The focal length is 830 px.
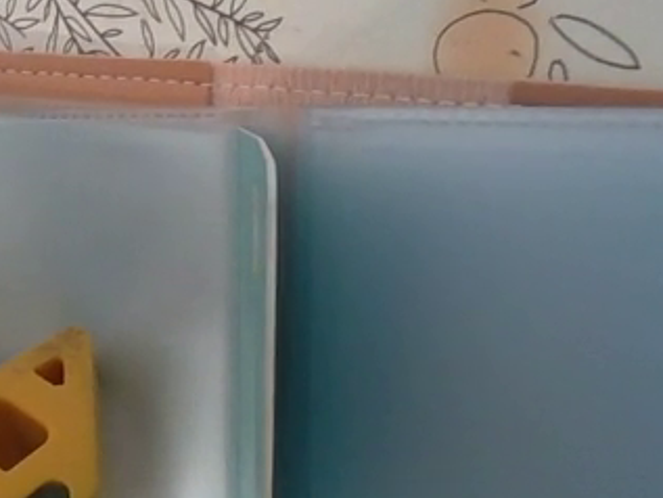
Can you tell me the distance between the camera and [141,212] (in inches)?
5.01

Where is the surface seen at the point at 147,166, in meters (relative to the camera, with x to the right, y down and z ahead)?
(-0.028, -0.013, 0.126)

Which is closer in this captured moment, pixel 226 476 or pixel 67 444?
pixel 67 444

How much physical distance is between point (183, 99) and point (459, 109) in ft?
0.139

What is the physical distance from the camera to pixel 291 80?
0.380 ft

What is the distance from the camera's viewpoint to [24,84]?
0.136 meters

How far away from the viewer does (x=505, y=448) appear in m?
0.109

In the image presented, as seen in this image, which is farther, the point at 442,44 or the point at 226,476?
the point at 226,476

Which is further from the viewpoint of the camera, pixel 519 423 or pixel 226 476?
pixel 226 476

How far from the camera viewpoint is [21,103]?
0.136m

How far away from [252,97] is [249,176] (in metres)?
0.012

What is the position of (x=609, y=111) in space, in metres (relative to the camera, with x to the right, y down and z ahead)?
(0.032, -0.016, 0.099)

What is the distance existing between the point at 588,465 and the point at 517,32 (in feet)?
0.178

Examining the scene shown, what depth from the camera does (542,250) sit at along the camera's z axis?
0.104 meters

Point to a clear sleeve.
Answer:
[256,346]

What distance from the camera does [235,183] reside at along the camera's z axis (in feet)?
0.392

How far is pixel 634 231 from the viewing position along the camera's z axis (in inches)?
3.90

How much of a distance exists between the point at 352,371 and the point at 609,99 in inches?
1.94
